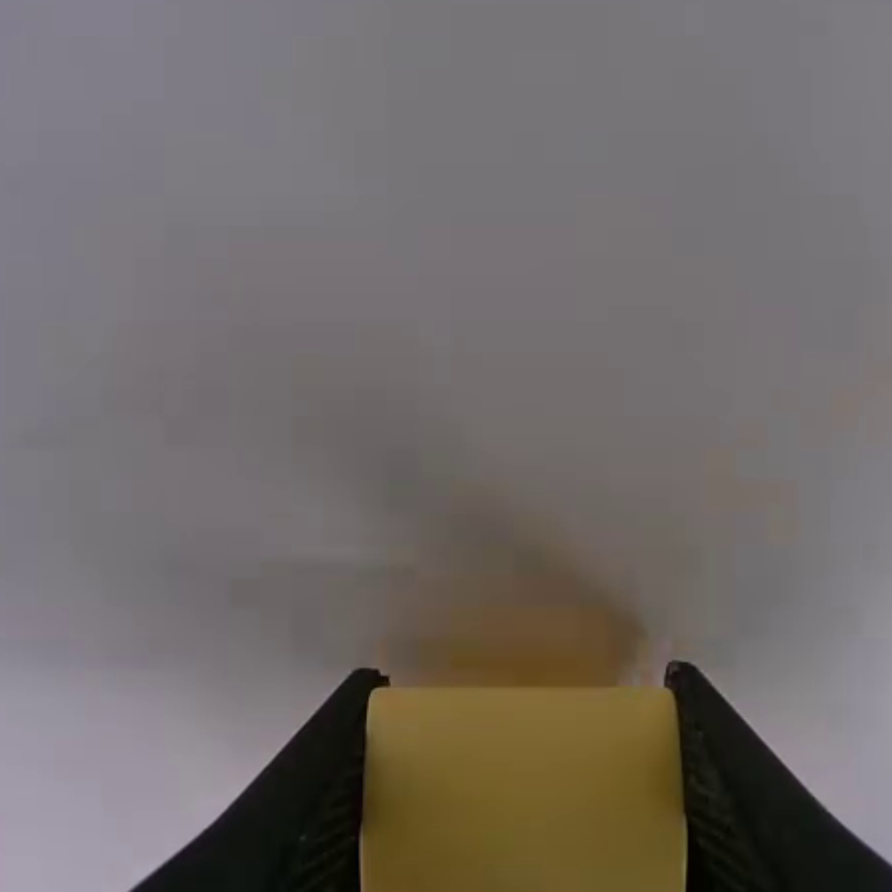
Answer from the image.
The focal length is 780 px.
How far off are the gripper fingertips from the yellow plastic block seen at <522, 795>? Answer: 16 mm
